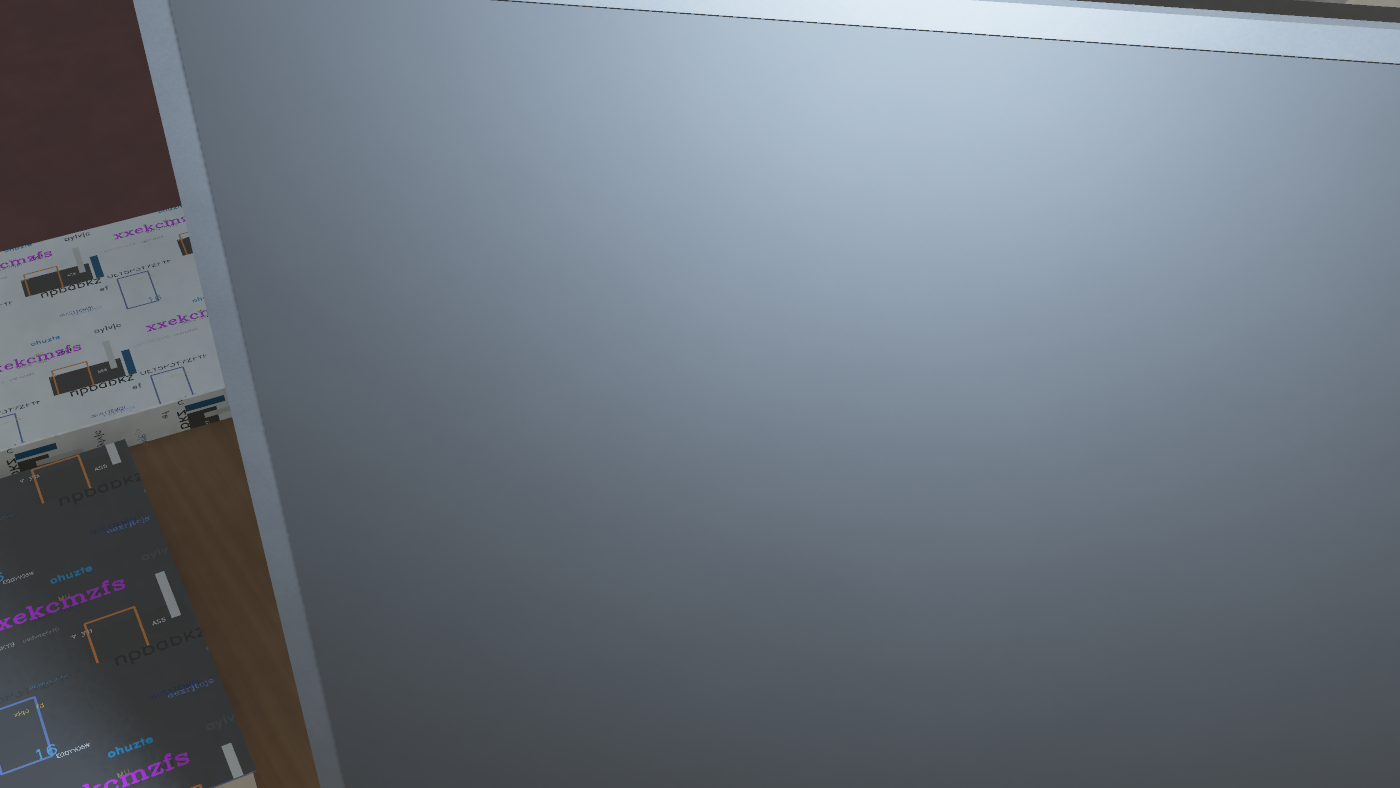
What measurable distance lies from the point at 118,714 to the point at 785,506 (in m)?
0.44

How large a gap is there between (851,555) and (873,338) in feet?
0.26

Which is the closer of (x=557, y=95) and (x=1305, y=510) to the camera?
(x=557, y=95)

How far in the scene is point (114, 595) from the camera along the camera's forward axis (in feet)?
2.96

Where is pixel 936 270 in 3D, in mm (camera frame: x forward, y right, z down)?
(463, 55, -29)

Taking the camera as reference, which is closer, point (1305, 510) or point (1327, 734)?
point (1305, 510)

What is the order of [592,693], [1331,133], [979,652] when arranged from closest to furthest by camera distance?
[1331,133] → [979,652] → [592,693]

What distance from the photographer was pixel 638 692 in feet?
1.93

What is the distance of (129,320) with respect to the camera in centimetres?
105.8

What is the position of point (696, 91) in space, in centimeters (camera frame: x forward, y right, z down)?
(43.9, -0.1, -6.7)

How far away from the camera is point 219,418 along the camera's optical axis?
1.03m

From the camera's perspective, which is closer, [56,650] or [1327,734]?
[1327,734]

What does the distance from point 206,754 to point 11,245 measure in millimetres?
1409

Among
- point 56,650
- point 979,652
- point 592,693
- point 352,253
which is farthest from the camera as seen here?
point 56,650

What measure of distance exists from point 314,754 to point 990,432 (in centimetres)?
26.4

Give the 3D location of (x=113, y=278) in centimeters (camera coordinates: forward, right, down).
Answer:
(108.4, -32.1, -6.3)

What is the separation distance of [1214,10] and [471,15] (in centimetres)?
15.8

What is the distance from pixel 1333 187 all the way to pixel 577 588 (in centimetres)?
23.7

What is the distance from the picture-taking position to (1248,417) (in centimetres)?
48.0

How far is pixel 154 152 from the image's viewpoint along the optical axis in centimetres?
222.7

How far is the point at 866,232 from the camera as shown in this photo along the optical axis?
459mm

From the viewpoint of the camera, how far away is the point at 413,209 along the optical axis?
47.5cm

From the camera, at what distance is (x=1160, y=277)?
1.493ft
